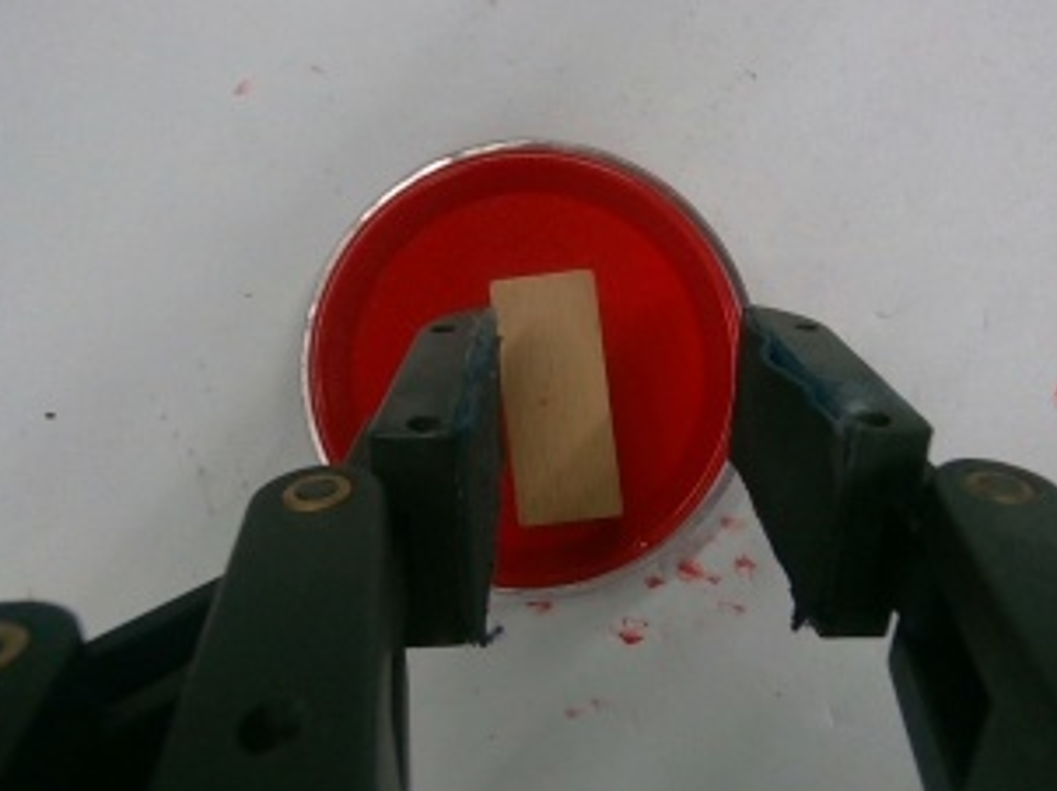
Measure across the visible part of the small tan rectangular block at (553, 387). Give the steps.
True size ≈ 3.5 cm
Endpoints: (540, 274), (570, 521)
Apparent size = √((570 − 540)² + (521 − 274)²) = 249 px
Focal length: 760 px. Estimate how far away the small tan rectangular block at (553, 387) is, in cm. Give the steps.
Distance = focal length × true size / apparent size = 760 × 3.5 / 249 = 10.7 cm
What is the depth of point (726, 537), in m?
0.143
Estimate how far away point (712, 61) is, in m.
0.143
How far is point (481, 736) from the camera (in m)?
0.146
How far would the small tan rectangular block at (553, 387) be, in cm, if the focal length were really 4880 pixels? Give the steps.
Distance = focal length × true size / apparent size = 4880 × 3.5 / 249 = 68.6 cm
